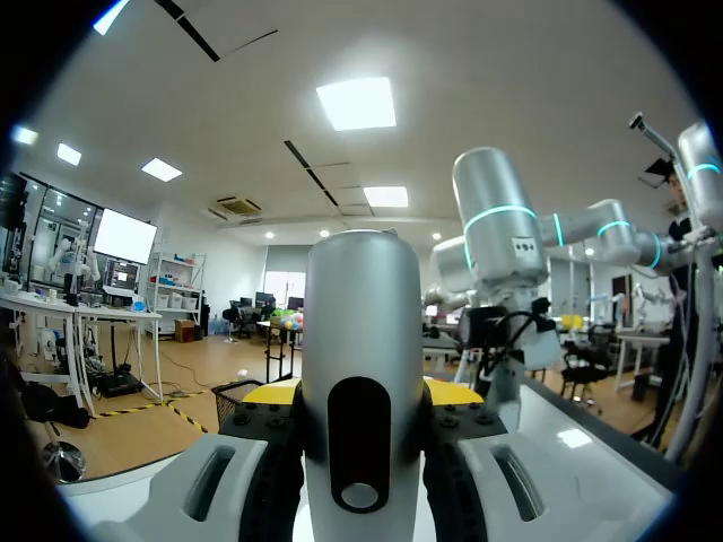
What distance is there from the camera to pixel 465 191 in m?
0.269

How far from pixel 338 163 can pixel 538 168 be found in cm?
243.4

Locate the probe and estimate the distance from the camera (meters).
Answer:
(364, 328), 0.081 meters

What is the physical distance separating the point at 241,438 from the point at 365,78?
6.599 ft

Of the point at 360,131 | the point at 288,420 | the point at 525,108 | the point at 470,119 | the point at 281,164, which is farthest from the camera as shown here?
the point at 281,164

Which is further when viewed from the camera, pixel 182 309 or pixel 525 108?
pixel 182 309

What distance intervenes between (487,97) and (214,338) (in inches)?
224.92

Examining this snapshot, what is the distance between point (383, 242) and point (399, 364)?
4.6 cm

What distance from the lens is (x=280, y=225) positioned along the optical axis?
4527 millimetres

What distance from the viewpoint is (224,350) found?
343.1 cm

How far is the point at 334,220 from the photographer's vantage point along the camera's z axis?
4.308 meters

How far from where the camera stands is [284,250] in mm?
5708

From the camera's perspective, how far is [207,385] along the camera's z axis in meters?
1.903

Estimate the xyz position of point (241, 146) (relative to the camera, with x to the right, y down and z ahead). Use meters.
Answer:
(-1.448, -1.533, 2.159)

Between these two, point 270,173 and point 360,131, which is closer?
point 360,131

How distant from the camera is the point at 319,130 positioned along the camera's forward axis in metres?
2.023

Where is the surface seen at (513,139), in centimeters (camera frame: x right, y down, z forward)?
(146.2, -140.4, 175.9)

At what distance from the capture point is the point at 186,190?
2.990 m
